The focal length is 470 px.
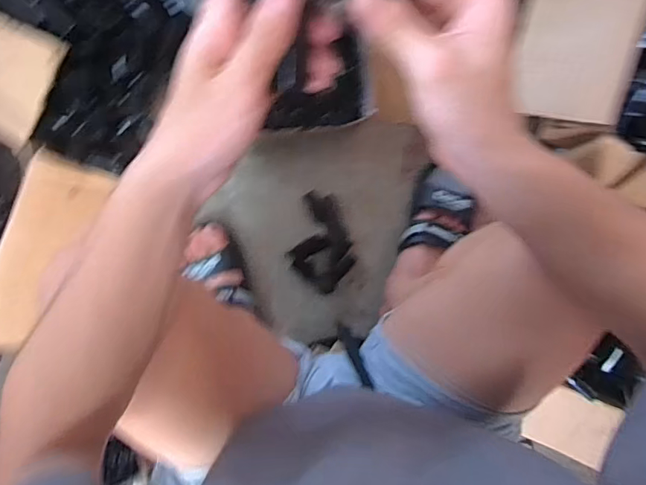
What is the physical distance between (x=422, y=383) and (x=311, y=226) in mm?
348

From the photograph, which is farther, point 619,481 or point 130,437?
point 130,437

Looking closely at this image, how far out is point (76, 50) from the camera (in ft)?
2.097

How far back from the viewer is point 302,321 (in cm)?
80.8

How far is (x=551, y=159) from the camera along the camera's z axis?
283 millimetres

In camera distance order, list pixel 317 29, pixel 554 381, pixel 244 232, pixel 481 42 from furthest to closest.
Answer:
pixel 244 232
pixel 554 381
pixel 317 29
pixel 481 42

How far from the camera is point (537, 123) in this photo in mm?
663

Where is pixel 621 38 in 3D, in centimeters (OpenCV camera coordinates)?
(36.0, -24.6, 57.0)

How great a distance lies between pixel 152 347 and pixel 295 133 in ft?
1.414

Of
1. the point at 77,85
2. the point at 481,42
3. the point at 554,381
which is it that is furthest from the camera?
the point at 77,85

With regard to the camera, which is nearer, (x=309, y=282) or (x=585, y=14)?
(x=585, y=14)

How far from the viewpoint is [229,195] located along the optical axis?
763mm

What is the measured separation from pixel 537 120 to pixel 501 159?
1.465 feet

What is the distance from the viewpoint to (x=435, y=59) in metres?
0.259

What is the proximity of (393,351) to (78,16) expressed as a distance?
606 millimetres

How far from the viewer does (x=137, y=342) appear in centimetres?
32.2

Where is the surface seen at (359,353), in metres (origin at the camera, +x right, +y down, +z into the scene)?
(0.048, 0.145, 0.616)

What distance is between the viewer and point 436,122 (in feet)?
0.898

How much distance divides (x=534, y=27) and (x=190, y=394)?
0.615m

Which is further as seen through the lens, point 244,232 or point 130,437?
point 244,232

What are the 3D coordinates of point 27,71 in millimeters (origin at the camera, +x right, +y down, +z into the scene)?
(-388, -225, 620)

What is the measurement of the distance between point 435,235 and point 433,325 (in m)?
0.259

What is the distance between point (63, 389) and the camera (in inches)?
12.06
